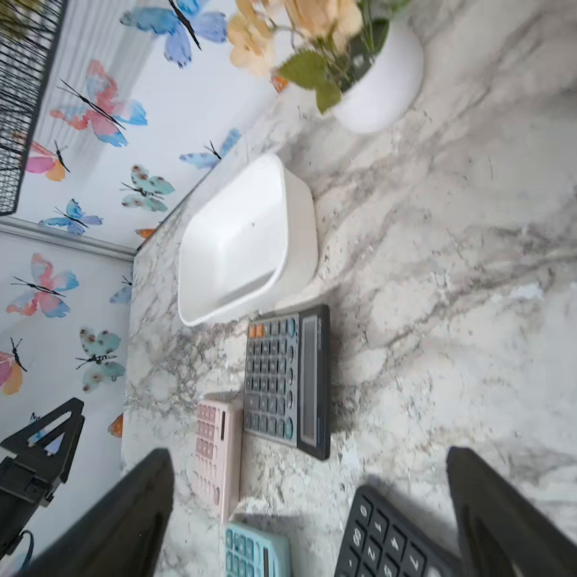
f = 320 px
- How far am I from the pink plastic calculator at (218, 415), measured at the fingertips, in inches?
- 14.2 inches, roughly.
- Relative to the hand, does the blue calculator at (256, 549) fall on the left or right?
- Left, as far as I can tell.
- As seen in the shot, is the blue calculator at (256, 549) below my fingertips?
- Yes.
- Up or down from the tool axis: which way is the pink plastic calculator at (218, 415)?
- You'd move down.
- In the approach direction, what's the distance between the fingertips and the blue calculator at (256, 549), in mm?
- Around 124 millimetres to go.
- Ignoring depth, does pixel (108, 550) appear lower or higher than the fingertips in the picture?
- In the picture, pixel (108, 550) appears lower than the fingertips.
